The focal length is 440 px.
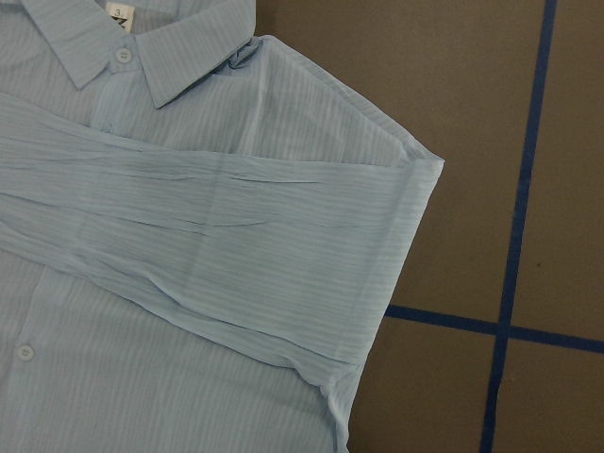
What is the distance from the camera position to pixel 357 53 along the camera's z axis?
14.66 inches

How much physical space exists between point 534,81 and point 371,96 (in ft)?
0.457

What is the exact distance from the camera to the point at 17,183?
35.6cm

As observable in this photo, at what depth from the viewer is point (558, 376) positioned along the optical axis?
348 mm

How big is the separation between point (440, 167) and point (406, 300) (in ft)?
0.360

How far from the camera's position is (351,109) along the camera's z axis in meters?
0.366

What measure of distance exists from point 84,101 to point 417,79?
0.280 metres

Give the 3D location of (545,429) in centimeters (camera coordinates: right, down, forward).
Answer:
(19.3, 16.3, 34.5)

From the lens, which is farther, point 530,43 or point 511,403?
point 530,43

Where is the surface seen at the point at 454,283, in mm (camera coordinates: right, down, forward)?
(123, 47, 354)

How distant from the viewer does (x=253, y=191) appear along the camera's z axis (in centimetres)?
35.7

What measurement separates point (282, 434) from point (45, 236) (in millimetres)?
246

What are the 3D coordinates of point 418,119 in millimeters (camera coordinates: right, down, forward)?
(97, -89, 367)

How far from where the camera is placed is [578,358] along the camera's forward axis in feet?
1.147

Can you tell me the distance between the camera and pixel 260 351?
0.343 m

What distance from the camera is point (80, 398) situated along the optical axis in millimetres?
343

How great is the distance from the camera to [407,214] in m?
0.338

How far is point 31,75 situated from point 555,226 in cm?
45.4

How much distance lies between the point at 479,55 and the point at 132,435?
0.421 metres
